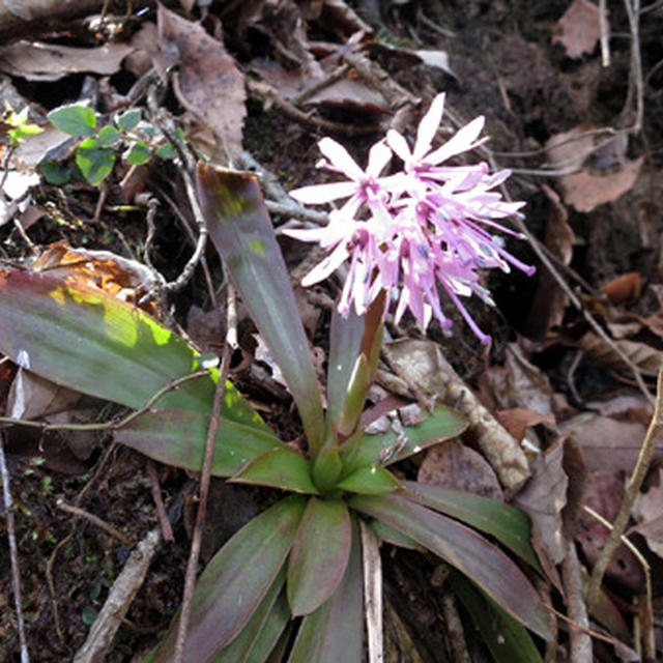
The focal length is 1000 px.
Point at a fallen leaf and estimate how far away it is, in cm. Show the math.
Pixel: (206, 78)
Edges: (160, 4), (240, 148)
Span in pixels = sqrt((240 - 160)**2 + (148 - 4)**2) = 165 px
True span ~ 6.4 cm
Distance from the camera = focal length * true span / span in pixels = 1000 * 6.4 / 165 = 38.8 cm
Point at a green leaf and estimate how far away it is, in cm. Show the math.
Pixel: (262, 283)
Edges: (217, 169), (320, 447)
Span in pixels = sqrt((320 - 217)**2 + (447 - 169)**2) = 296 px
True span ~ 9.4 cm
Distance from the camera = focal length * true span / span in pixels = 1000 * 9.4 / 296 = 31.8 cm
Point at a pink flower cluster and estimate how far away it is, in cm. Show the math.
Pixel: (411, 223)
Edges: (285, 231), (519, 235)
Span in pixels = sqrt((519 - 285)**2 + (235 - 231)**2) = 234 px
True span ~ 6.3 cm
Distance from the camera = focal length * true span / span in pixels = 1000 * 6.3 / 234 = 26.9 cm
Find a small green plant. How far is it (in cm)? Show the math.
Pixel: (105, 142)
Edges: (42, 165), (181, 137)
Span in pixels = sqrt((181 - 42)**2 + (165 - 137)**2) = 142 px
True span ~ 4.8 cm
Distance from the camera = focal length * true span / span in pixels = 1000 * 4.8 / 142 = 33.8 cm
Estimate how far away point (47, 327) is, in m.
0.292
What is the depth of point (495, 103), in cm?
47.1
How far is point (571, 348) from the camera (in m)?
0.450
